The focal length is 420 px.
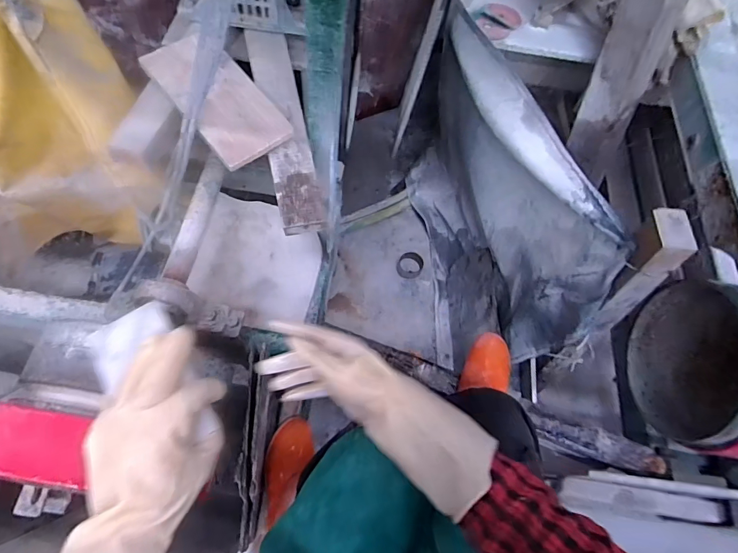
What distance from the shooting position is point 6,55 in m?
0.549

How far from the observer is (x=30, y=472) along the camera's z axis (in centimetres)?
43.2

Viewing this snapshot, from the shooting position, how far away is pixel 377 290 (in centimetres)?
139.5

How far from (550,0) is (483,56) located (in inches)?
8.43

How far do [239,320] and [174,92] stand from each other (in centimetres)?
37.2

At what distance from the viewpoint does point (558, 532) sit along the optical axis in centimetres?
34.5

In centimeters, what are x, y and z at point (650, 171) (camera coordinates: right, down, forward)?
(70.1, -26.5, 110.0)

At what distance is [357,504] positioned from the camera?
46.1cm

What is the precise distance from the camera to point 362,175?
1.734 metres

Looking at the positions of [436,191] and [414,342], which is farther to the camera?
[436,191]

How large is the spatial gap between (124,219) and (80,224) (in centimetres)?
10.4

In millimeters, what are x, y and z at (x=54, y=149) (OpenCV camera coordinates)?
(-561, -226, 725)

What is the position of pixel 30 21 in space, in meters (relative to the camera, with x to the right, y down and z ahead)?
(-0.414, -0.312, 0.496)

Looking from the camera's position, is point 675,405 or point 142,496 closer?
point 142,496

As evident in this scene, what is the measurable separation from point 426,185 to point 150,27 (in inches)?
37.11

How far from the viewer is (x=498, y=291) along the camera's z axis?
3.891 ft

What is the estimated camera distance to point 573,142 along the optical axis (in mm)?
1023

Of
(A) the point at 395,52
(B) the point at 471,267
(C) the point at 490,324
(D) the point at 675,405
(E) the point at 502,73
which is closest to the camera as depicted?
(D) the point at 675,405

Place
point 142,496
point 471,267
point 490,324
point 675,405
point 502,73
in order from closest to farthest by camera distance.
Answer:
point 142,496 < point 675,405 < point 502,73 < point 490,324 < point 471,267

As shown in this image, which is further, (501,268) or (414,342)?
(414,342)

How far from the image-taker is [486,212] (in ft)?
3.793

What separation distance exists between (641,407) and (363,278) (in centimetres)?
82.9

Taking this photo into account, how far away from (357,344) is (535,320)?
684 millimetres
